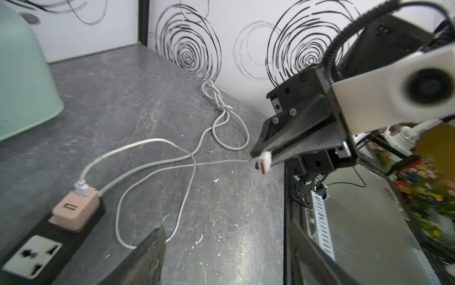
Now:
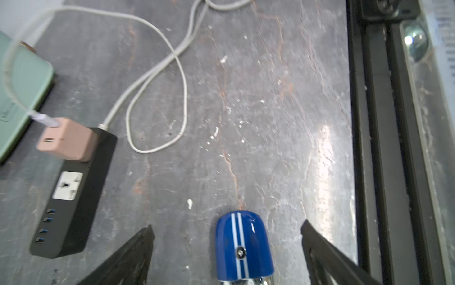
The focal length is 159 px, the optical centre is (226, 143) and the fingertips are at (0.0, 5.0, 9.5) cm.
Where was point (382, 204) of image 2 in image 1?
out of view
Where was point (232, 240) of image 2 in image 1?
out of view
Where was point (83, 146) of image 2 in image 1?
[87, 216]
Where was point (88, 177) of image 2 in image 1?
[66, 250]
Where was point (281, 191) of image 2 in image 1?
out of view
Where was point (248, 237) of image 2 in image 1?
out of view
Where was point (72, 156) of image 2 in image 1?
[75, 226]
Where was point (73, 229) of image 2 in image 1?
out of view
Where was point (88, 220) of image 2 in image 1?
out of view
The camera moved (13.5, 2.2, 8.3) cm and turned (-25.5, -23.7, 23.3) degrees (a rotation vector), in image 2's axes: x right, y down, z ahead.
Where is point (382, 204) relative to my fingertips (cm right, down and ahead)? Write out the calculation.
In image 1: out of view, so can't triangulate
Depth ≈ 17.0 cm
Right of the camera ≈ 16.8 cm
Down from the camera ≈ 6.1 cm
From the fingertips = (right, down, depth) - fingertips = (16.8, 6.1, 17.0) - (0.0, 5.0, 9.5) = (16.8, 1.1, 7.5) cm
Between the fingers? no
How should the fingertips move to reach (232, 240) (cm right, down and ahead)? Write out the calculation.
In image 1: out of view, so can't triangulate
Depth ≈ 15.7 cm
Right of the camera ≈ 0.6 cm
Down from the camera ≈ 8.9 cm
From the fingertips = (right, down, depth) - fingertips = (0.6, 8.9, 15.7) - (0.0, 5.0, 9.5) = (0.6, 3.9, 6.2) cm
Between the fingers? no
